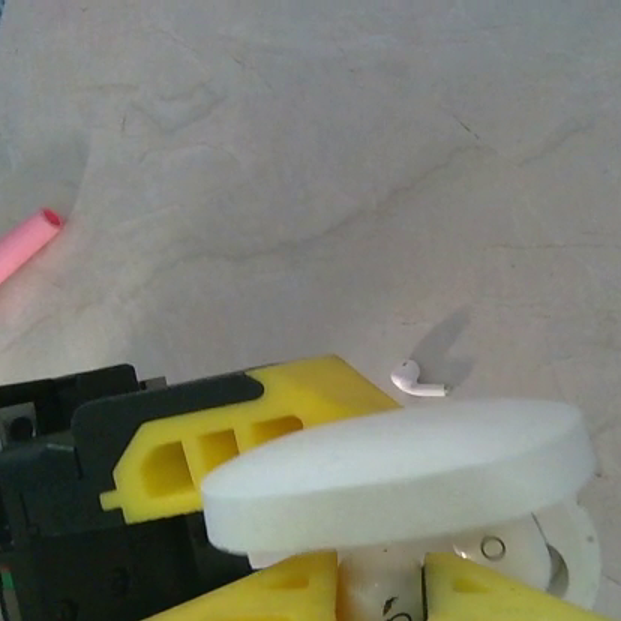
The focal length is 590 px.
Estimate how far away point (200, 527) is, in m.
0.170
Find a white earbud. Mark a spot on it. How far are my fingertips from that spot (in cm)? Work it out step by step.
Where the fingertips would meet: at (383, 584), depth ≈ 9.3 cm
White earbud: at (405, 375), depth ≈ 32.0 cm
Forward = object depth - fingertip depth = 32.0 - 9.3 = 22.7 cm
Right of the fingertips ≈ 1.6 cm
Down from the fingertips ≈ -2.8 cm
Total distance = sqrt(forward^2 + right^2 + down^2) = sqrt(22.7^2 + 1.6^2 + (-2.8)^2) = 22.9 cm
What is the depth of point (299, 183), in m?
0.379
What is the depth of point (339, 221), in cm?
36.2
